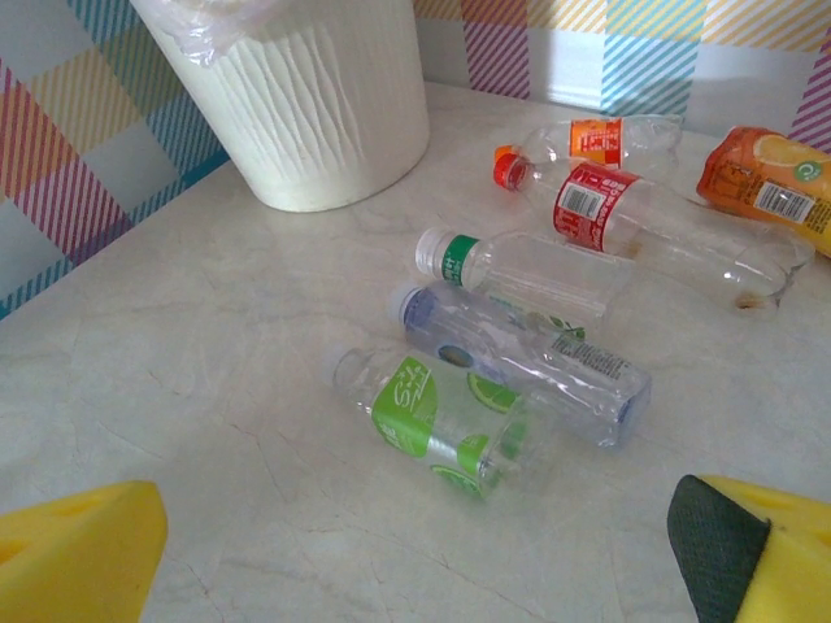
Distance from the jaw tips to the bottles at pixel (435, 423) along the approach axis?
157 mm
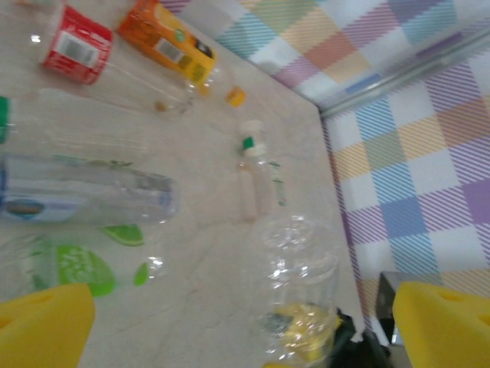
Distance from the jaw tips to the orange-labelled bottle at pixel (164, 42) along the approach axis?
350 mm
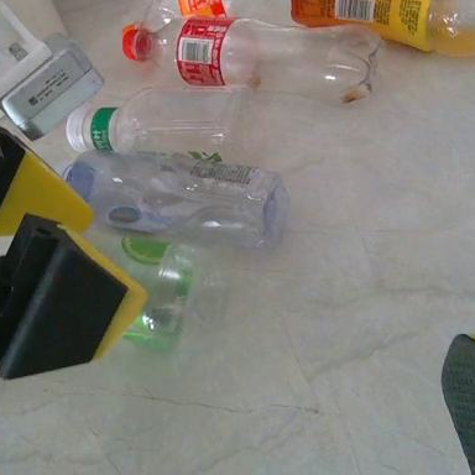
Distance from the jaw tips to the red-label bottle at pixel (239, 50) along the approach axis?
333 mm
